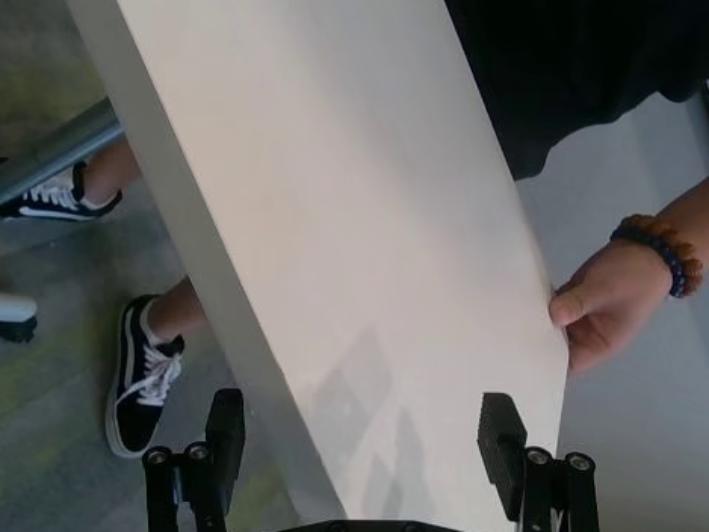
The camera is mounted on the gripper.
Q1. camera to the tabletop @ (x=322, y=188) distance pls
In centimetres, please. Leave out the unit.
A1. 20.9

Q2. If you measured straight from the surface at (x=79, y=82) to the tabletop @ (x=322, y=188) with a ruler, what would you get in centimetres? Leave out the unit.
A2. 113.5

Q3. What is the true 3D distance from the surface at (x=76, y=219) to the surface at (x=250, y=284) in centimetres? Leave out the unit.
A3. 98.7

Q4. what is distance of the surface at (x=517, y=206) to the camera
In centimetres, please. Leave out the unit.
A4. 49.3

